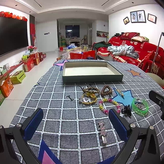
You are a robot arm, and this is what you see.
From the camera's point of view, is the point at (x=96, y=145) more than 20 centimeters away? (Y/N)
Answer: N
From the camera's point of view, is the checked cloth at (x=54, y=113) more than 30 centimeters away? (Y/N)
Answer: N
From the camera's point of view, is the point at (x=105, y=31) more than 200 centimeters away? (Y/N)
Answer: Y
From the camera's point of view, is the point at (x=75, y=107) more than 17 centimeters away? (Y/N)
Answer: Y
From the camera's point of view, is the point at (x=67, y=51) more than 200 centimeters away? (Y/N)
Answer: N
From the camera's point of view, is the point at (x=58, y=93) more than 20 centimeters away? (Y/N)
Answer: Y
